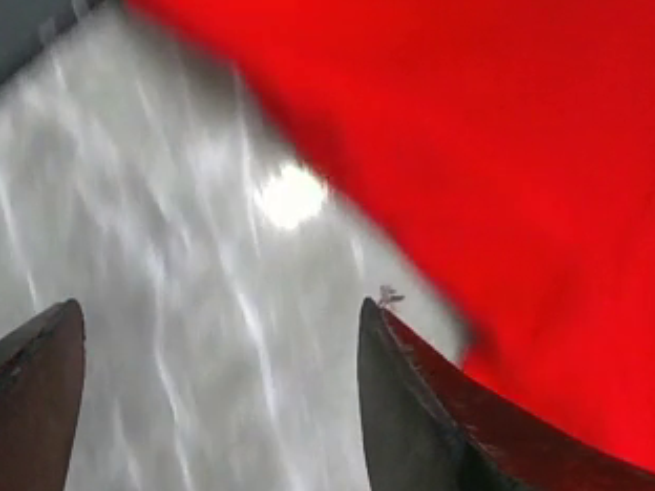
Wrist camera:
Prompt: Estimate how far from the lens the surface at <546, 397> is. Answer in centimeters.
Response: Estimated at 25.7 cm.

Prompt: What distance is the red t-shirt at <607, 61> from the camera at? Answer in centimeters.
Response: The camera is 24.9 cm from the red t-shirt at <607, 61>.

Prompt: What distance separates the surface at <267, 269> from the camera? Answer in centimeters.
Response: Roughly 23.8 cm.

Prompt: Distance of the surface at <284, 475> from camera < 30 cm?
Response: yes

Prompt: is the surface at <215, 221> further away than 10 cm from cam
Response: yes

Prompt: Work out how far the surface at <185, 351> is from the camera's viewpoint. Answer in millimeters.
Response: 235 mm.

